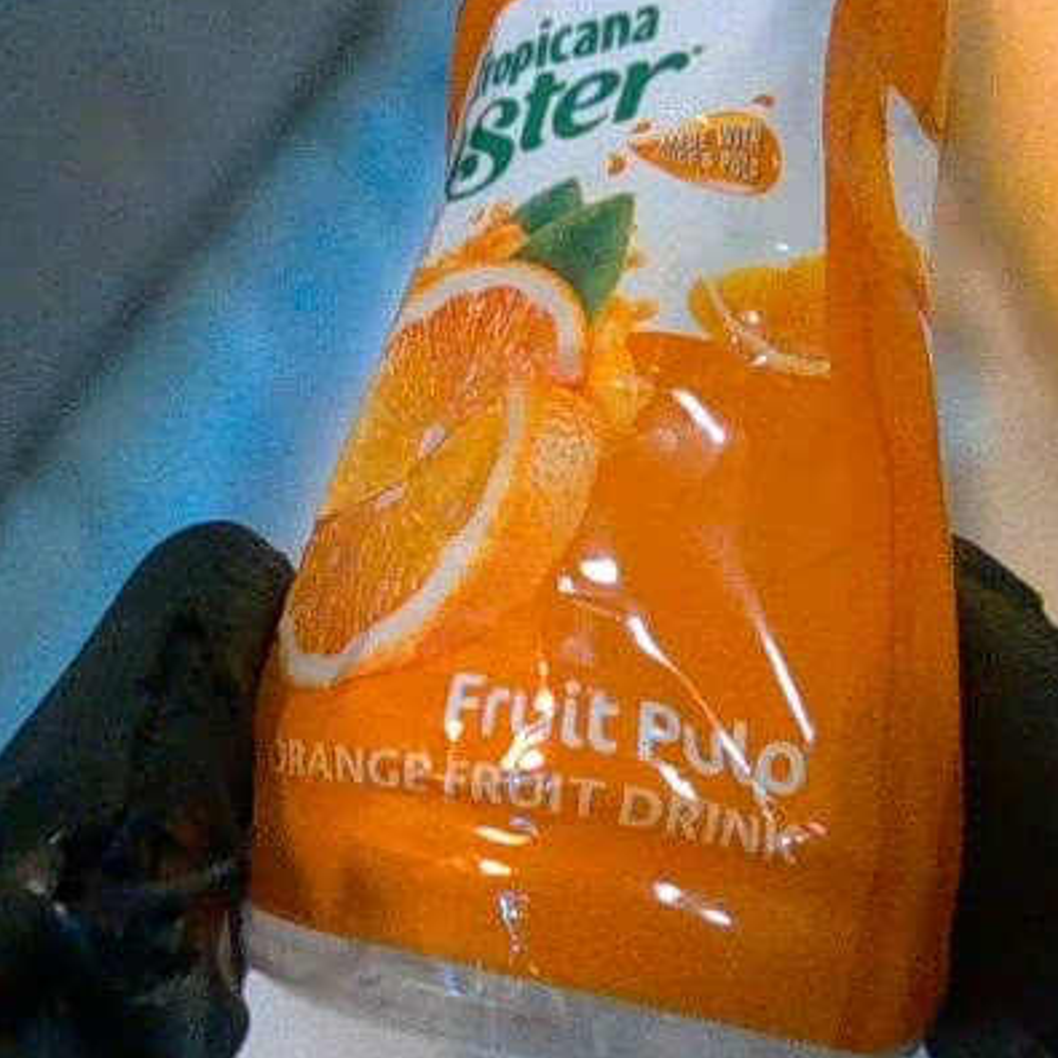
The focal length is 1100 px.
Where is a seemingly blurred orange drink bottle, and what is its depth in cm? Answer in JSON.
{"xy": [641, 483], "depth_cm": 7.0}
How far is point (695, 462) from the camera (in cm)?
7.0
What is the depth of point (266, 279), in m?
0.18
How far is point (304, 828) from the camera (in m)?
0.07
